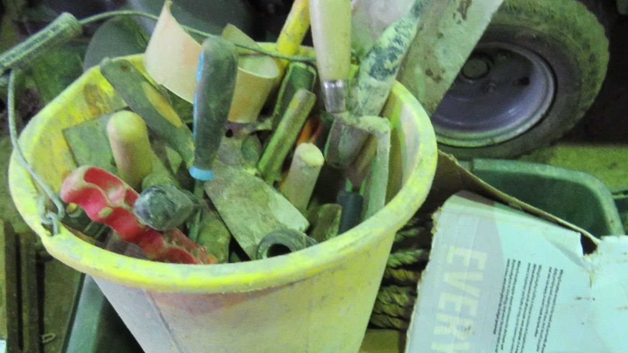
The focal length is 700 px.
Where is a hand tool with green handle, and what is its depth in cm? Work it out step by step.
Pixel: (211, 103)
Opposite edges: (201, 181), (222, 37)
Size in the image = √((222 - 201)² + (181 - 37)²) = 146 px
Real size ≈ 9.9 cm
Distance from the camera = focal length × real size / size in the image = 700 × 9.9 / 146 = 47.5 cm
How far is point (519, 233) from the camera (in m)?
0.682
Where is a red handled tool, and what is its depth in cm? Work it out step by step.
Pixel: (123, 218)
Opposite edges: (67, 175), (209, 263)
Size in the image = √((209 - 67)² + (263 - 175)²) = 167 px
Real size ≈ 11.5 cm
Distance from the camera = focal length × real size / size in the image = 700 × 11.5 / 167 = 48.2 cm
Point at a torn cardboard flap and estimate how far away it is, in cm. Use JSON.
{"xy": [529, 341], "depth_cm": 69.0}
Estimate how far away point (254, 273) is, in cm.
46.1
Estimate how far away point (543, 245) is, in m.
0.681
